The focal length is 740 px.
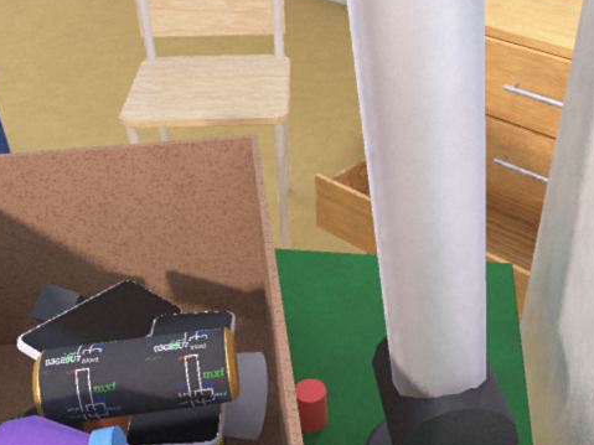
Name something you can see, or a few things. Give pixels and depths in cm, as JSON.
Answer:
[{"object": "phone", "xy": [101, 320], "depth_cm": 63.3}, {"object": "cylinder", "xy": [311, 404], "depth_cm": 65.4}, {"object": "can", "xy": [137, 376], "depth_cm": 49.8}]

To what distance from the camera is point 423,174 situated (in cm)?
40.6

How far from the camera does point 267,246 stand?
1.790 feet

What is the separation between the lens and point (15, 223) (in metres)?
0.711

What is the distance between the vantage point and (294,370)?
743 mm

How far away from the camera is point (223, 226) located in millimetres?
737

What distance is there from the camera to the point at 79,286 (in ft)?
2.490

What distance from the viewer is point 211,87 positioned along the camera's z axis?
82.59 inches

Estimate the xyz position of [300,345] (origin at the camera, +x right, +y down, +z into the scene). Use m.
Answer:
(0.004, 0.129, 0.772)

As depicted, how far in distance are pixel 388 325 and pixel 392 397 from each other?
0.069m

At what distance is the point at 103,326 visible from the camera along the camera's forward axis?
24.68 inches

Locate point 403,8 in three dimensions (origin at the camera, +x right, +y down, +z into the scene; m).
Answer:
(0.051, -0.101, 0.357)
